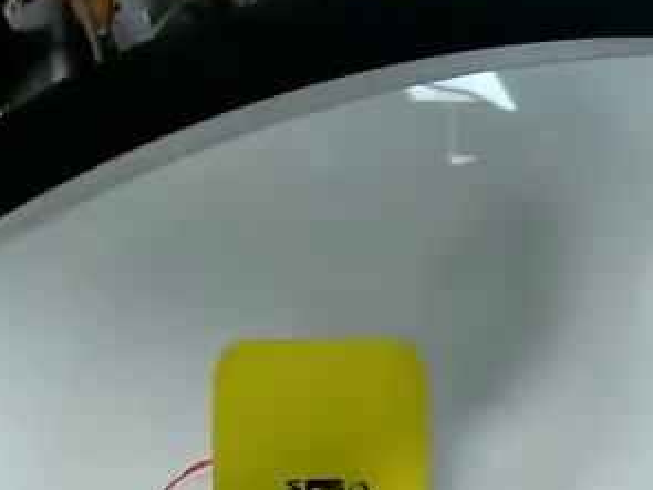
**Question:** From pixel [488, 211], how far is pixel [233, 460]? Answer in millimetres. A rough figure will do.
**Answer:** About 158 mm apart.

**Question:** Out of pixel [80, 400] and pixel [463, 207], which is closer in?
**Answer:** Pixel [80, 400], it seems.

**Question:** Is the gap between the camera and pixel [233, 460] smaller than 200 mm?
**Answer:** Yes

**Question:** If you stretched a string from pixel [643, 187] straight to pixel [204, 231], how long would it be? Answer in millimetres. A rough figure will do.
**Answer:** Looks like 227 mm.

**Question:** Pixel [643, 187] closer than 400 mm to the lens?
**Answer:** Yes

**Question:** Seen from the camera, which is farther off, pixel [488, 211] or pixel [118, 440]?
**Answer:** The farther one is pixel [488, 211].

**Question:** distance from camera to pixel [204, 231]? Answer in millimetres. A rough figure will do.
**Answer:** About 198 mm.

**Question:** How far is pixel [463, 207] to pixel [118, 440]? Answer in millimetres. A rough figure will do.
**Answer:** Just about 180 mm.

